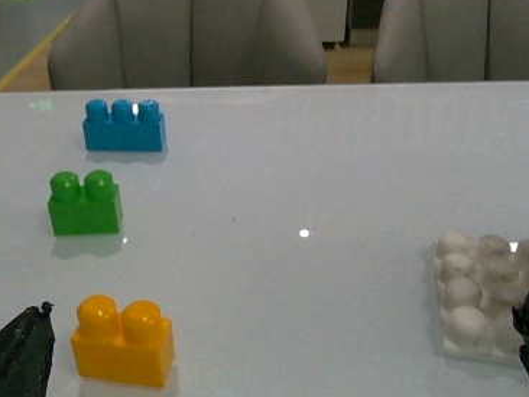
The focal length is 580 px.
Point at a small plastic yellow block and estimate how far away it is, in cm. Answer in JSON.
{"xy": [126, 347], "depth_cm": 38.4}
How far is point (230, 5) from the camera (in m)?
1.027
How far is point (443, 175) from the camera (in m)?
0.645
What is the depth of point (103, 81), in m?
1.042
